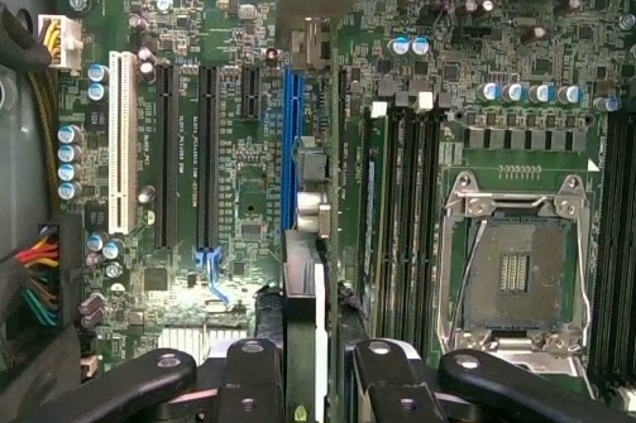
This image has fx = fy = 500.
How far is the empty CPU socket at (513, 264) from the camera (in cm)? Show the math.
Physical size ≈ 7.5 cm
Endpoints: (513, 333), (515, 189)
Apparent size = √((515 − 513)² + (333 − 189)²) = 144 px
Distance from the camera = focal length × physical size ÷ apparent size = 500 × 7.5 ÷ 144 = 26.0 cm
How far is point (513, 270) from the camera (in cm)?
25.3
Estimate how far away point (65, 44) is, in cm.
22.0
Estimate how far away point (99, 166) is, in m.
0.245
